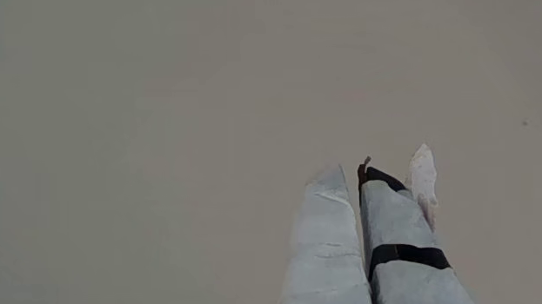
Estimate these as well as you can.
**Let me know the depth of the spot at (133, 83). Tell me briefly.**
Measured from the camera, the spot at (133, 83) is 24.6 cm away.

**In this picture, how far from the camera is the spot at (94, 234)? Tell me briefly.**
Measured from the camera, the spot at (94, 234) is 21.5 cm away.

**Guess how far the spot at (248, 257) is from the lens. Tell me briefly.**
The distance between the lens and the spot at (248, 257) is 21.0 cm.

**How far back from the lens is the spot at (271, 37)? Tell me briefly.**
The estimated depth of the spot at (271, 37) from the camera is 25.7 cm.

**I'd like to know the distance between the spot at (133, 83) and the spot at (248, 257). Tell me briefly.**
Taking depth into account, the spot at (133, 83) and the spot at (248, 257) are 9.1 cm apart.

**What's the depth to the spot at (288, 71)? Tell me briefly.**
The estimated depth of the spot at (288, 71) from the camera is 24.9 cm.

